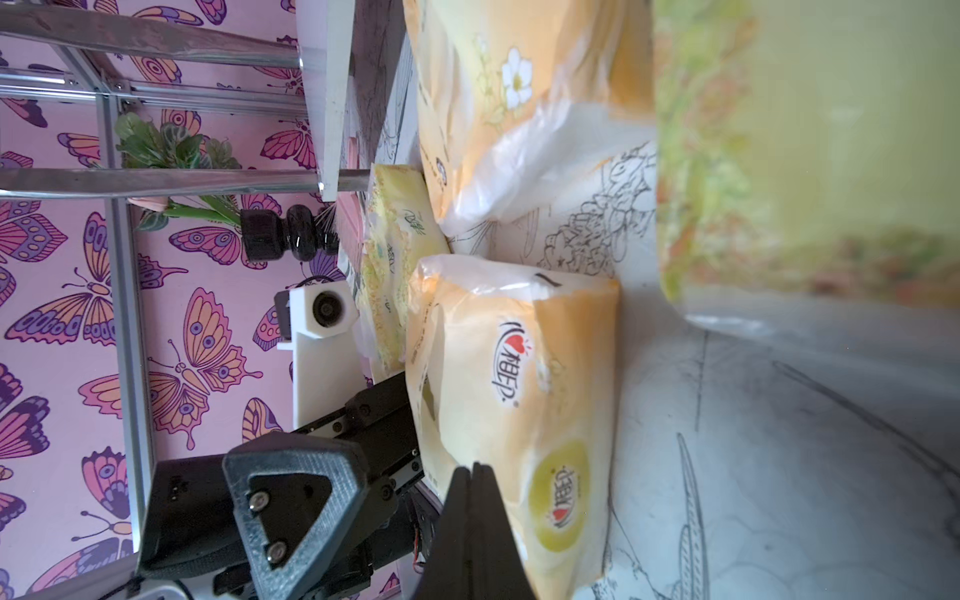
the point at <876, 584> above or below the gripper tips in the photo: below
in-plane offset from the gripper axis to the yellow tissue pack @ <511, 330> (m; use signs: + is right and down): (0.01, -0.03)
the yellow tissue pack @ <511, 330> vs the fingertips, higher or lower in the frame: higher
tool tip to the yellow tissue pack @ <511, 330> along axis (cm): 3
